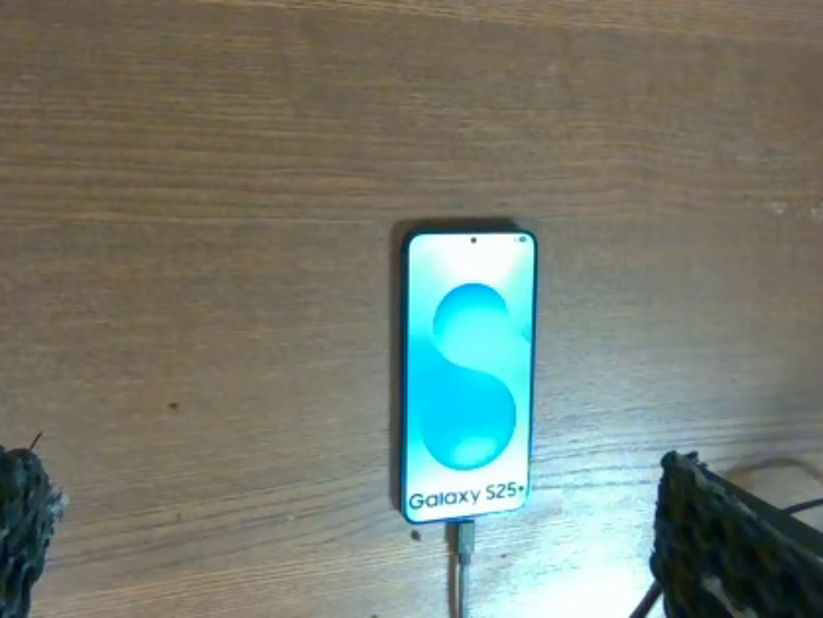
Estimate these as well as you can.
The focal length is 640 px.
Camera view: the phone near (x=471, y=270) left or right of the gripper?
right
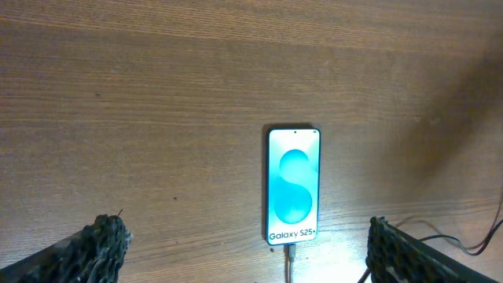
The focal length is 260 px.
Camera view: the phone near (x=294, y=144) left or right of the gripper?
right
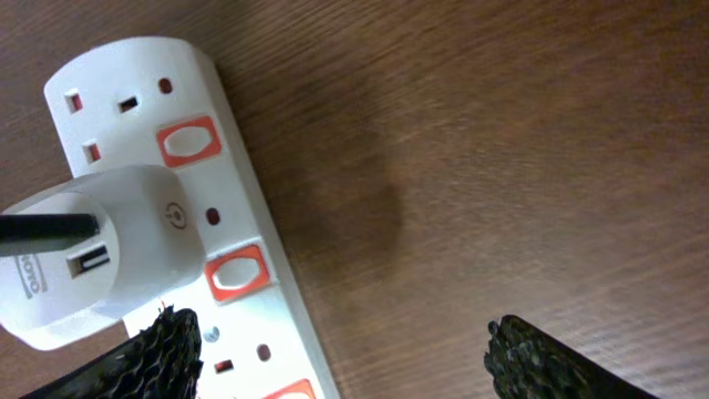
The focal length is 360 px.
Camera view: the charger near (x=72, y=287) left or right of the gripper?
left
